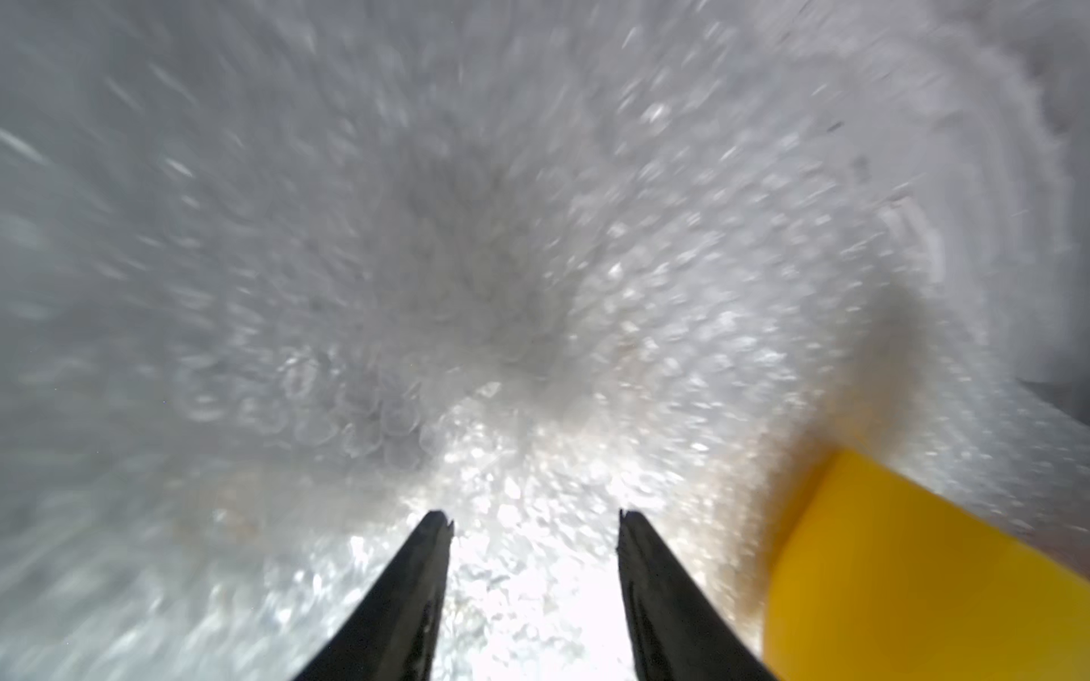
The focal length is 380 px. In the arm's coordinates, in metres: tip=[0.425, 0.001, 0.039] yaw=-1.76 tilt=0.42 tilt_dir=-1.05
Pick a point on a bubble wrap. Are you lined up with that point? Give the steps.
Bubble wrap: pixel (512, 263)
Where the gripper would land: (512, 483)
Error right in the image ≈ 0.000 m
Error up in the image ≈ 0.063 m
Image right, in the arm's axes = (cos(yaw), sin(yaw)) = (cos(-1.76), sin(-1.76)) = (-0.188, -0.982)
Image up, in the arm's axes = (-sin(yaw), cos(yaw)) = (0.982, -0.188)
Move = error right · image right + error up · image up = 0.000 · (-0.188, -0.982) + 0.063 · (0.982, -0.188) = (0.062, -0.012) m
Target = tip + move = (0.425, 0.001) + (0.062, -0.012) = (0.487, -0.011) m
Length of the move = √(0.062² + (-0.012)²) = 0.063 m
Lined up (within 0.02 m)? 0.063 ≥ 0.02, so no
